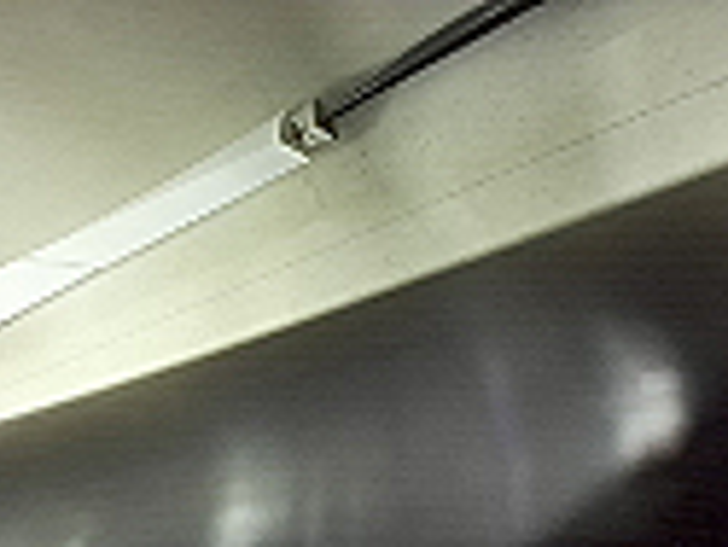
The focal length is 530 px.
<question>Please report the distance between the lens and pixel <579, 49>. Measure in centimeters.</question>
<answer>Roughly 65.0 centimeters.</answer>
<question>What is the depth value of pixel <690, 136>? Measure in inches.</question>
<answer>Roughly 23.5 inches.</answer>
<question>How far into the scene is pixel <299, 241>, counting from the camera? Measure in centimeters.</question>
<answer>Roughly 86.1 centimeters.</answer>
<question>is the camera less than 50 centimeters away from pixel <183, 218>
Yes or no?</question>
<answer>No.</answer>
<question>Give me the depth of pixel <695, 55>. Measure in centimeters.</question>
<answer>Roughly 59.5 centimeters.</answer>
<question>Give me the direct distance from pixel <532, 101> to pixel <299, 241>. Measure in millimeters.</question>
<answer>Roughly 411 millimeters.</answer>
